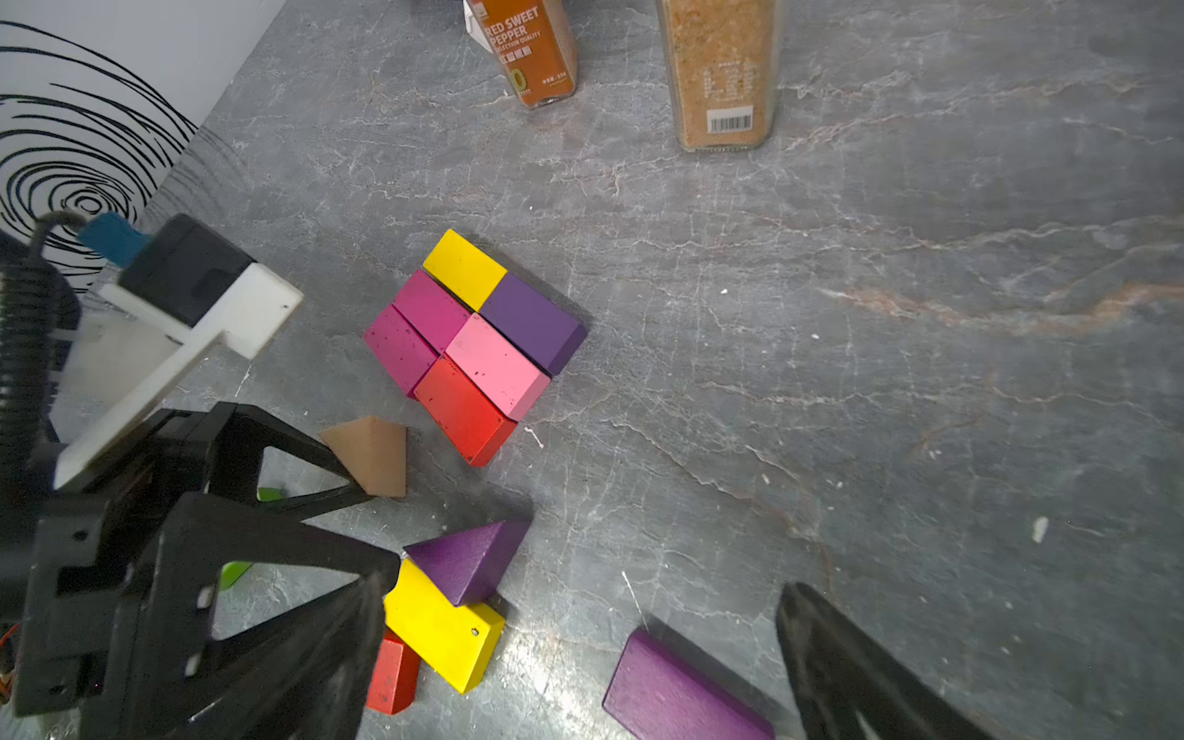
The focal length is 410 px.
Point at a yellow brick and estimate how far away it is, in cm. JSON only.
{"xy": [458, 263], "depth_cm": 26.2}
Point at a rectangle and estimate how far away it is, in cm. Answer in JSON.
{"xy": [483, 353], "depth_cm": 23.6}
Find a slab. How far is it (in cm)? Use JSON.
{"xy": [536, 325], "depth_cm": 22.9}
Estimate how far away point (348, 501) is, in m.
0.241
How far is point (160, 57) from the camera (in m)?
0.483
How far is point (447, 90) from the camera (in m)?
0.341
